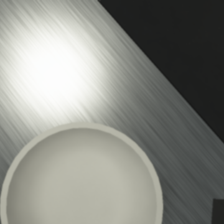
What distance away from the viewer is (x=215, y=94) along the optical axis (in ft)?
2.258

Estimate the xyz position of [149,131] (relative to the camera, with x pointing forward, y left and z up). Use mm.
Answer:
(152, -22, -11)

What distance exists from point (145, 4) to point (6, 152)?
62.0 centimetres

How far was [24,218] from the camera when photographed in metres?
0.127

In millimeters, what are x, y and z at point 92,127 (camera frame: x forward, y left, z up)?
(129, 10, -8)

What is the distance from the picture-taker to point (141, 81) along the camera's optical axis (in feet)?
0.513

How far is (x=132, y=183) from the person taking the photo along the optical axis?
0.139 m

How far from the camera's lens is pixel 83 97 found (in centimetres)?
15.1

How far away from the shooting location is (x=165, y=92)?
0.515ft

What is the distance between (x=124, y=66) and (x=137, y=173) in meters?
0.064

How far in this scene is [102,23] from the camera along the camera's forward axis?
6.29 inches

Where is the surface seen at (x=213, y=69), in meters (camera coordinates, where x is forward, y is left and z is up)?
(0.627, -0.237, 0.101)

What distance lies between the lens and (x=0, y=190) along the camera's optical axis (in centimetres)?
13.7

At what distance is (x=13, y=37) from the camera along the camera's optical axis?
0.152m
